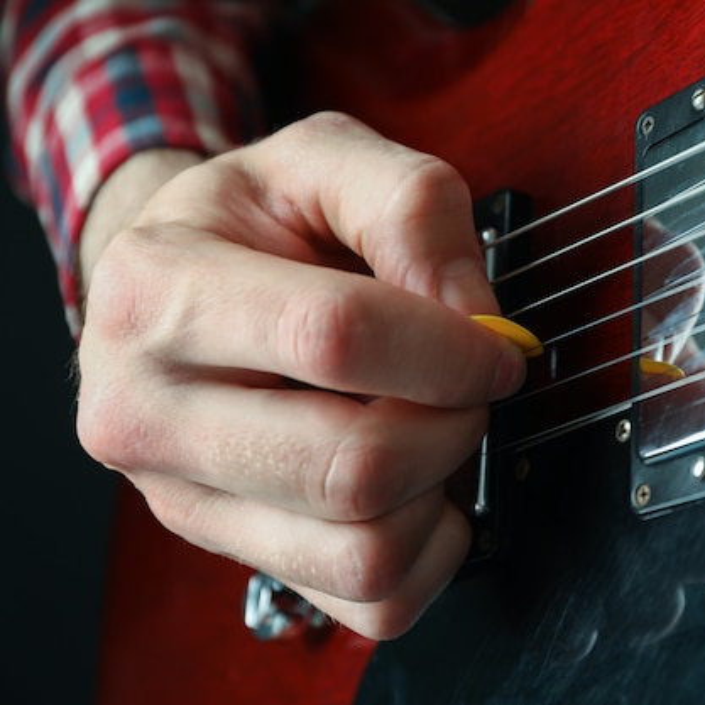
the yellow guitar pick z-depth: 40.8 centimetres.
